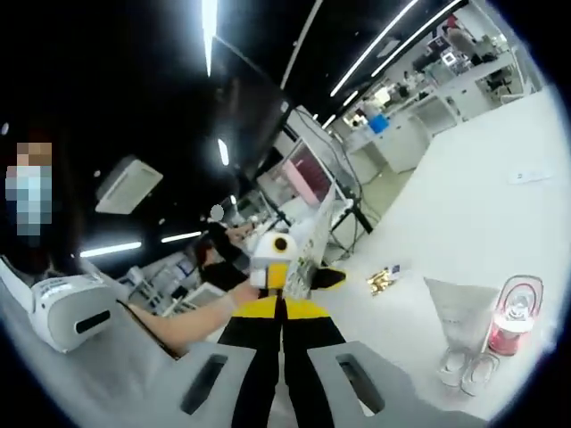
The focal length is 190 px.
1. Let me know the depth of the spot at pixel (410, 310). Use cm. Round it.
I'd say 24cm.
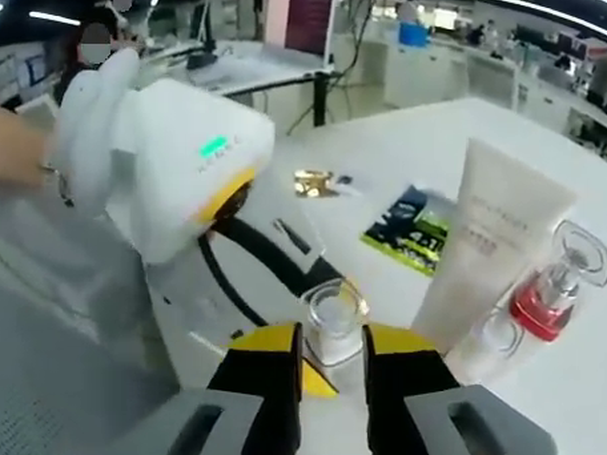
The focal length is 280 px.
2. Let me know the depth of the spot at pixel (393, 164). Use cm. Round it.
I'd say 47cm.
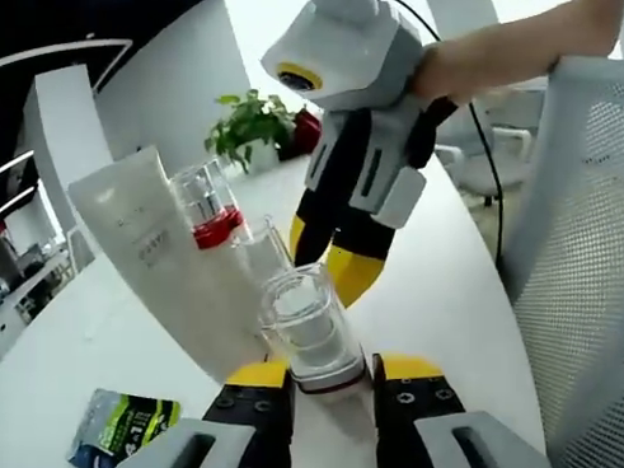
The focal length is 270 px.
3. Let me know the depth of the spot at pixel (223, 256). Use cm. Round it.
I'd say 15cm.
